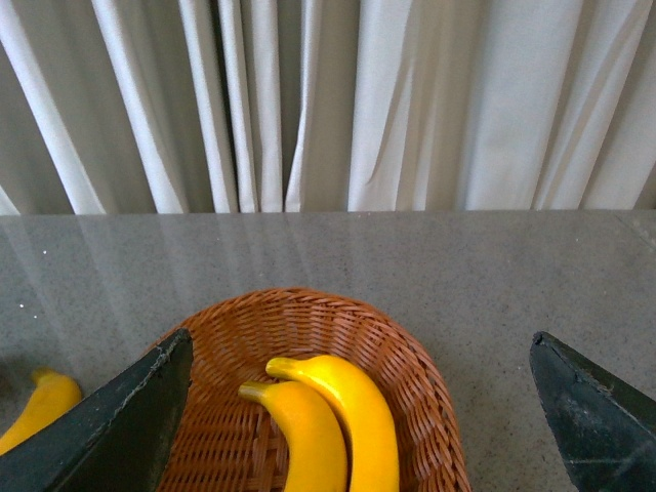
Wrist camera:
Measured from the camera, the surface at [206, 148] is 60.2 centimetres away.
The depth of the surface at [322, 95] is 56.0 centimetres.
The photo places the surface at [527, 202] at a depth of 63.1 centimetres.
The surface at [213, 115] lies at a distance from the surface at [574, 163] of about 52.2 centimetres.
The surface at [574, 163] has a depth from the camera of 58.9 centimetres.
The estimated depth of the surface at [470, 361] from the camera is 39.4 centimetres.
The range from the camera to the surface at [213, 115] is 56.9 centimetres.
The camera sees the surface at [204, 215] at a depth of 66.4 centimetres.
